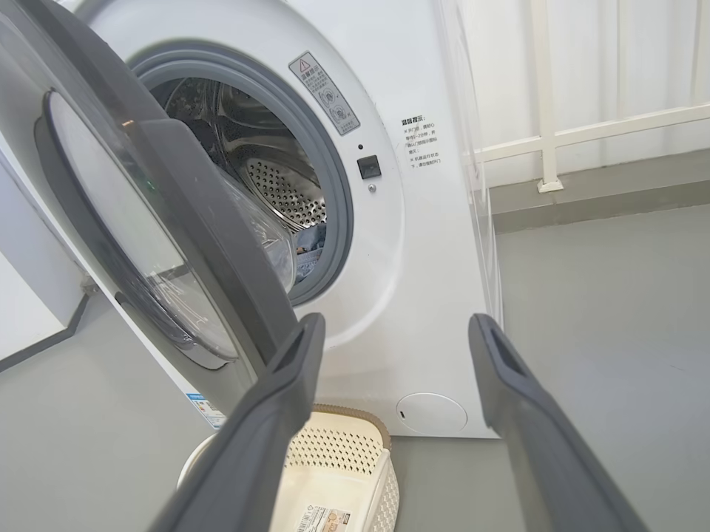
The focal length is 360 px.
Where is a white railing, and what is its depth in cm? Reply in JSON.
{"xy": [652, 119], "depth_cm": 94.2}
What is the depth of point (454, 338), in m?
0.429
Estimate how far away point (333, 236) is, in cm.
41.1
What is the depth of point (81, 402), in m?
0.961
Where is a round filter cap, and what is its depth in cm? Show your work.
Location: (432, 412)
Edge pixels: (396, 412), (466, 415)
Size in the image = √((466 - 396)² + (415 - 412)²) = 70 px
Actual size ≈ 9.9 cm
Distance = focal length × actual size / size in the image = 360 × 9.9 / 70 = 50.9 cm
